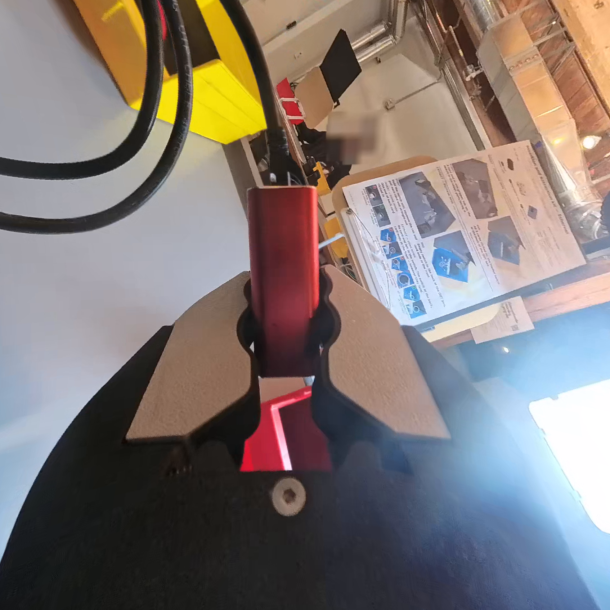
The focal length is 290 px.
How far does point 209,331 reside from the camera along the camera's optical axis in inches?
3.54

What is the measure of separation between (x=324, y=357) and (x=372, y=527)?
39 millimetres

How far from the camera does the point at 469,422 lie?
69 mm

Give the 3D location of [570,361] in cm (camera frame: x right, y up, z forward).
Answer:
(42.9, -9.0, 50.4)

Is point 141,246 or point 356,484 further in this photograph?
point 141,246

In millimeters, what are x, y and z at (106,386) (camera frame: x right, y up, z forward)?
(-51, -20, 72)

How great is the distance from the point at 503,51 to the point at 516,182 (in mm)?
3259

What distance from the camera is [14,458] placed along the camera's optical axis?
11.3 centimetres

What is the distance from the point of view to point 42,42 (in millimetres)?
191

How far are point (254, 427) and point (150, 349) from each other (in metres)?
0.038

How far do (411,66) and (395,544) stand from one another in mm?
5911

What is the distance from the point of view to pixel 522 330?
244.0 centimetres

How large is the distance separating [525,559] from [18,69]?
1.019 ft

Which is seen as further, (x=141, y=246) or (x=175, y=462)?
(x=141, y=246)

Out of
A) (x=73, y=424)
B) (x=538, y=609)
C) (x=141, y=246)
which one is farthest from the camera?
(x=141, y=246)

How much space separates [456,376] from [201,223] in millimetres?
319

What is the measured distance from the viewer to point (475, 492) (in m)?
0.057

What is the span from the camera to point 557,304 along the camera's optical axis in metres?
2.406

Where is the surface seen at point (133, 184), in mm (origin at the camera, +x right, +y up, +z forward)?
(-148, 104, 237)

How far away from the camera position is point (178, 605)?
4.0 cm

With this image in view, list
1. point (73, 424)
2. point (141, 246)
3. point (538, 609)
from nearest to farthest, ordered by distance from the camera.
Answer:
point (538, 609), point (73, 424), point (141, 246)

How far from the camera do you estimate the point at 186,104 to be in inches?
4.21

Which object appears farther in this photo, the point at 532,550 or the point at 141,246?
the point at 141,246
